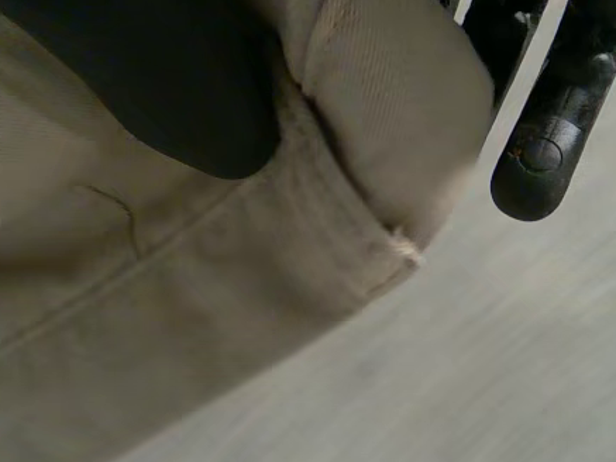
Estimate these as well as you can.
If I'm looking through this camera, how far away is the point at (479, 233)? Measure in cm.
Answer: 58.6 cm, roughly.
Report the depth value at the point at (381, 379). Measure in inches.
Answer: Roughly 22.0 in.
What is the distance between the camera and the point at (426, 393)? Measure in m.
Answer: The camera is 0.553 m from the point at (426, 393).
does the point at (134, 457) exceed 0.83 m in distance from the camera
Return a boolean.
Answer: False
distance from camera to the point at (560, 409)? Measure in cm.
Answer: About 53.8 cm.
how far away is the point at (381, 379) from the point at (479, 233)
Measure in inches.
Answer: Looks like 7.3 in.
